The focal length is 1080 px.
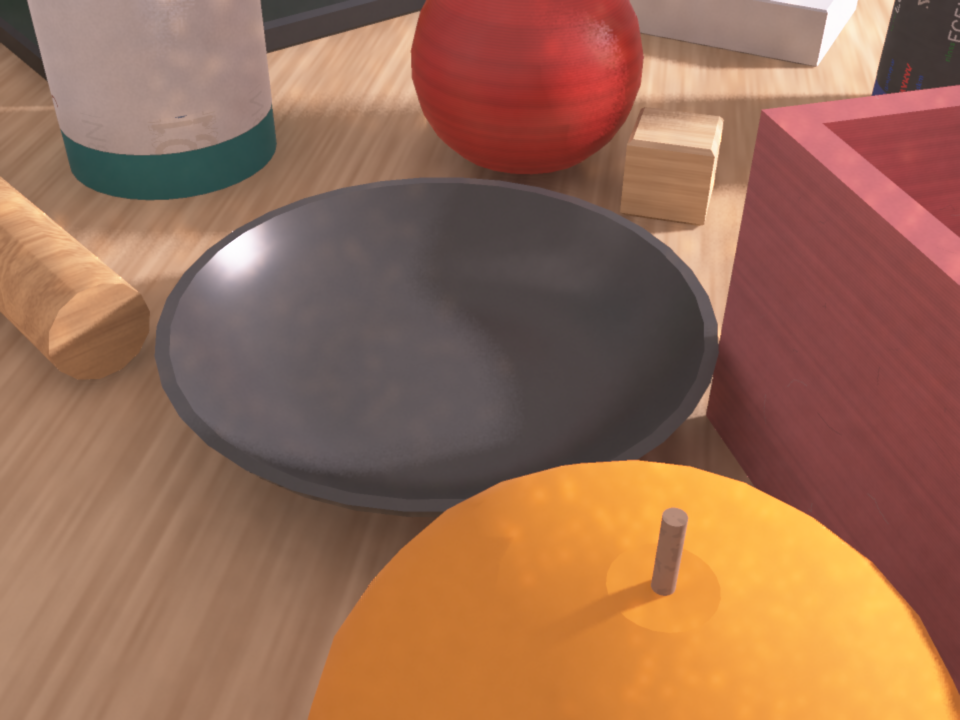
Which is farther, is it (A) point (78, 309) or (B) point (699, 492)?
(A) point (78, 309)

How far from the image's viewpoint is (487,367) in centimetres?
25.2

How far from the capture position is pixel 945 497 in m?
0.165

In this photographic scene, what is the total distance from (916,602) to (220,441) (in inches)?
4.97

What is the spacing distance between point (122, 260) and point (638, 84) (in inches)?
6.14

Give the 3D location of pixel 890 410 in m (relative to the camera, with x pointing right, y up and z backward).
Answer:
(0.067, -0.008, -0.176)

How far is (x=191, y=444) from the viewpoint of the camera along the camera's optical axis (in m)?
0.236

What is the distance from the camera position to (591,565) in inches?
4.44

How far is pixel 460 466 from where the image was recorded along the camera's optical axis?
22.6 centimetres

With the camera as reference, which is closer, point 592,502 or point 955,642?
point 592,502

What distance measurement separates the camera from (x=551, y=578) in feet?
0.369

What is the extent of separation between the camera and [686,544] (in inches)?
4.53

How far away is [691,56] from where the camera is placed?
41.0 cm

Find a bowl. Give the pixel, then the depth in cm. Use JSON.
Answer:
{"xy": [433, 341], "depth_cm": 26.0}

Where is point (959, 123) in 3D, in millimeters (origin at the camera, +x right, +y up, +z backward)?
(91, 45, -204)

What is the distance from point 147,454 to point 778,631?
0.534ft

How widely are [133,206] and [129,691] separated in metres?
0.171

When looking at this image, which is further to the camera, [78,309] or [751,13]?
[751,13]
